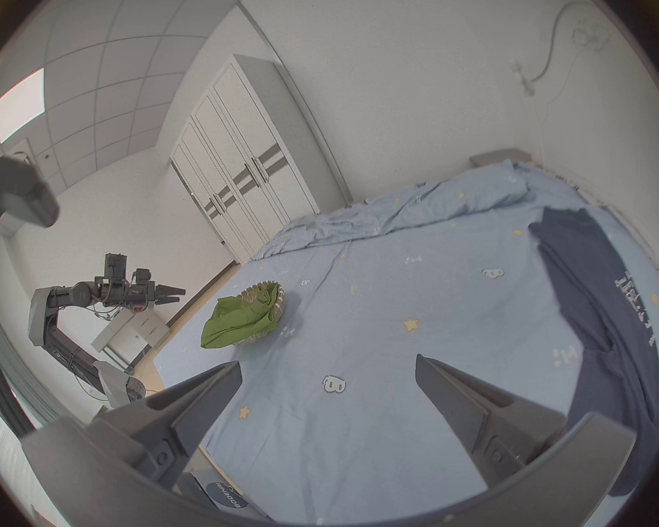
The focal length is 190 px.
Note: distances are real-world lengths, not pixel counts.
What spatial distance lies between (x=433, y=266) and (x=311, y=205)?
123.2cm

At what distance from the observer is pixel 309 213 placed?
1591 millimetres

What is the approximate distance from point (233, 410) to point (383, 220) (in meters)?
0.842

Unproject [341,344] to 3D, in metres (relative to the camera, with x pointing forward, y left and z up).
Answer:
(0.416, -0.029, -0.184)

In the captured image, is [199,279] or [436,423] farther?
[199,279]

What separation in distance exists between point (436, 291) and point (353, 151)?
160.8 centimetres

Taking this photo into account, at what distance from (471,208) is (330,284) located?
592 mm

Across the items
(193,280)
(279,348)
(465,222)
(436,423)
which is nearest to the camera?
(436,423)

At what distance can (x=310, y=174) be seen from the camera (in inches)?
58.88

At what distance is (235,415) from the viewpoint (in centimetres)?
33.9

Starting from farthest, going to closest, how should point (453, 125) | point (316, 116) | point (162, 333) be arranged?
point (162, 333)
point (316, 116)
point (453, 125)

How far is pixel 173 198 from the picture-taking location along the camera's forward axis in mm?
2603

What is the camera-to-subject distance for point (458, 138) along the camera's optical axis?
1.167 meters

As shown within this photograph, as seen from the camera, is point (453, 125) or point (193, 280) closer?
point (453, 125)

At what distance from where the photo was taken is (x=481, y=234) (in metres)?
0.491

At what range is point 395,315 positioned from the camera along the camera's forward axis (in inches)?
16.40

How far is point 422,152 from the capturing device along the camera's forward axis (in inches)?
53.61

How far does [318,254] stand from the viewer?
35.96 inches

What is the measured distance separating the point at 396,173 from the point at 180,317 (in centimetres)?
380.4

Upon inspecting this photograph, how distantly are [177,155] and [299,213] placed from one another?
5.925 feet

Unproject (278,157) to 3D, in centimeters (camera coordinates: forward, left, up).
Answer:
(136.5, 39.6, 84.0)

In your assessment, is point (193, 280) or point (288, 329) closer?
point (288, 329)

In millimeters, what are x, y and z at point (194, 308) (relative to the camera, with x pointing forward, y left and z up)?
(2825, 2358, -777)
